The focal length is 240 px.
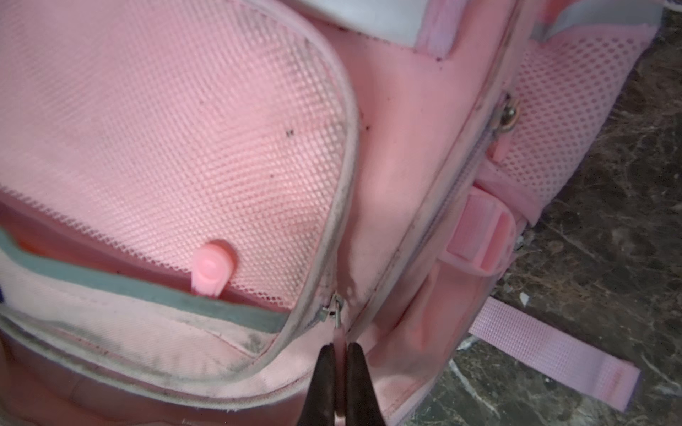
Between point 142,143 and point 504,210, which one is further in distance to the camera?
point 504,210

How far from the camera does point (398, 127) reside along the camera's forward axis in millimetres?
70

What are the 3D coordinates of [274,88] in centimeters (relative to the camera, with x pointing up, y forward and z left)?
(3.2, 6.2, 1.6)

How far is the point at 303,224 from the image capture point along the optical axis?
7.5 centimetres

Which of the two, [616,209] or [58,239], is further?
[616,209]

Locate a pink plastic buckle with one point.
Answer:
[480,236]

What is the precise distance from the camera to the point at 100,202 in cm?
7.7

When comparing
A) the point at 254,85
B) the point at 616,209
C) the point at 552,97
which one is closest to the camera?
the point at 254,85

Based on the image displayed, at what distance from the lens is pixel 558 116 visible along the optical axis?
88 millimetres

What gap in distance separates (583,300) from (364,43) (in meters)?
0.19

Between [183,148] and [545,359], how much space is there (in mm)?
216

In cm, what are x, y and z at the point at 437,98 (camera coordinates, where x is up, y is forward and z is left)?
(3.2, 6.8, -2.8)

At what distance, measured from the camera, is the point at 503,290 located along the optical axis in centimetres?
15.3

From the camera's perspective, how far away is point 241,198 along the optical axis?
0.233 feet

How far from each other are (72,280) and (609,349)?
270 mm

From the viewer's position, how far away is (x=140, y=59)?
2.64 inches

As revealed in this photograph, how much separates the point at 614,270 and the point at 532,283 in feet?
0.15

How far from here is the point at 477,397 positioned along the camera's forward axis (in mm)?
153
